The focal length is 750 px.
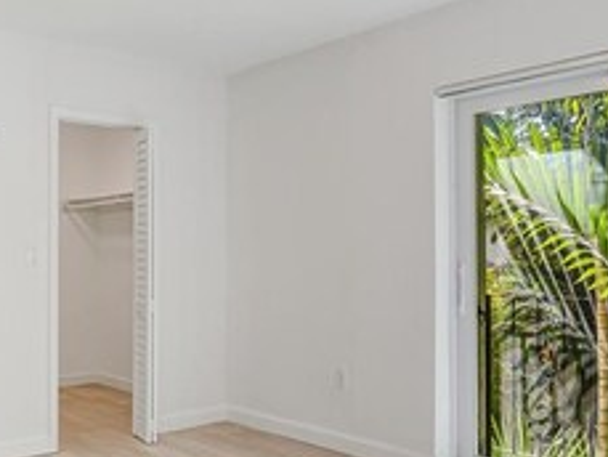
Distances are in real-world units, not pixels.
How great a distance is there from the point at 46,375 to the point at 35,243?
817 millimetres

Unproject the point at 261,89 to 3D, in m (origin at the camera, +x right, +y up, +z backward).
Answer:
(-0.28, 0.97, -5.36)

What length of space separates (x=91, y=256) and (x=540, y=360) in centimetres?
496

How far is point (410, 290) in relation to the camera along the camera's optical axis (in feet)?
13.8

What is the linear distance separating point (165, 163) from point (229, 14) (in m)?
1.40

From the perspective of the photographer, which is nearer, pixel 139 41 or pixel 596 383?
pixel 596 383

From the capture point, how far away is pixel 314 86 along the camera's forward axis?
4.94m

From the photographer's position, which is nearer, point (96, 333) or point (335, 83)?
point (335, 83)

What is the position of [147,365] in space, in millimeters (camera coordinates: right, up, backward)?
(-1004, -896, -4929)

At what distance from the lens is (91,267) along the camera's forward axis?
7450 mm

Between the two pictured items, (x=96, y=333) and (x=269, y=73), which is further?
(x=96, y=333)

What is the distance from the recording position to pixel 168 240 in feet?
17.4

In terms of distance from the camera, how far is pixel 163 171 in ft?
17.4

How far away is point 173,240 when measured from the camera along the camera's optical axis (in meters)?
5.33

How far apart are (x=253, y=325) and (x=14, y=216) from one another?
172cm

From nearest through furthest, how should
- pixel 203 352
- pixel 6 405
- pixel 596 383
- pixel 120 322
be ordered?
pixel 596 383 → pixel 6 405 → pixel 203 352 → pixel 120 322

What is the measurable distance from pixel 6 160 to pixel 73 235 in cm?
291

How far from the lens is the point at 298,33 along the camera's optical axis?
462 cm

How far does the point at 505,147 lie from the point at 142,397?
2.80 m

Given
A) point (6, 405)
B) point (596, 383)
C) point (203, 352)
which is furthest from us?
point (203, 352)

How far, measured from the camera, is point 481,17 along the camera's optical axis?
3.90 metres

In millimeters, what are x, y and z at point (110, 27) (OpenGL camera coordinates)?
(-1123, 1165, -4552)

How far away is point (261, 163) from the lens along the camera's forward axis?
17.5ft
